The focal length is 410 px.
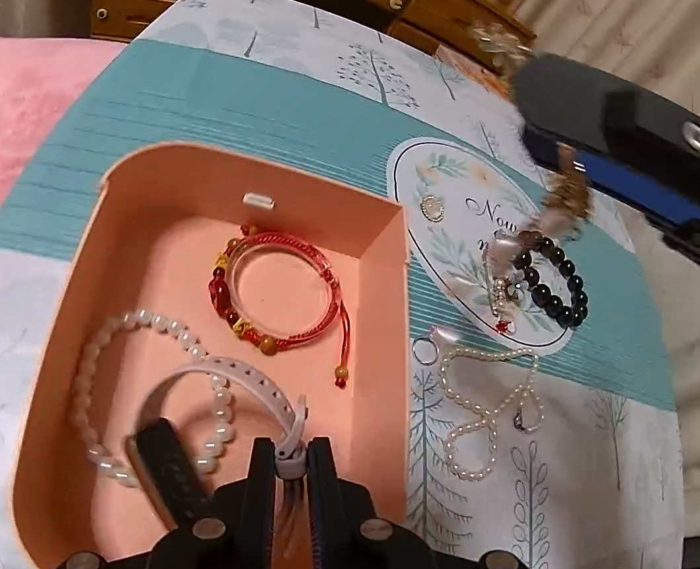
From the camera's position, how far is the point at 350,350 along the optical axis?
197mm

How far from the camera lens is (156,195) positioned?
174 mm

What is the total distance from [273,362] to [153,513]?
3.29 inches

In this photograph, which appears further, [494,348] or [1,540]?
[494,348]

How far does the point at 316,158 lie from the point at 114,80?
0.521ft

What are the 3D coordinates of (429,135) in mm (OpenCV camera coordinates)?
(75, -137, 352)

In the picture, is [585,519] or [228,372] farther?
[585,519]

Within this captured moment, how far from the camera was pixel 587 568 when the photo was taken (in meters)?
0.205

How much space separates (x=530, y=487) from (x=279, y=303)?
0.613 ft

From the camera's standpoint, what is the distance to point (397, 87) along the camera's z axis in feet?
1.251

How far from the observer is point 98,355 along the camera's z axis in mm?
141

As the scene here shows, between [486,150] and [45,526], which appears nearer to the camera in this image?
[45,526]

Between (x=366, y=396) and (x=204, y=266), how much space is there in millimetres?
97

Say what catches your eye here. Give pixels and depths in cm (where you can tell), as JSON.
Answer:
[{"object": "bedspread", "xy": [167, 111], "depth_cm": 23.4}, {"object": "small round brooch", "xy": [433, 207], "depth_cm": 29.2}, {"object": "pearl necklace", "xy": [484, 410]}, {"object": "white bead bracelet", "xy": [154, 392]}, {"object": "red cord bracelet", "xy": [279, 289]}, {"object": "pink box", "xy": [58, 322], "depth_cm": 10.6}]

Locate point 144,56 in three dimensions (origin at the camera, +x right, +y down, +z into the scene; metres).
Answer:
(-0.151, -0.191, 0.259)

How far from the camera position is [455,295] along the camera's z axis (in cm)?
25.6

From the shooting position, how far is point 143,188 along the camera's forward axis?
0.164 m

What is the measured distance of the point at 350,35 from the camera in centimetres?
41.6
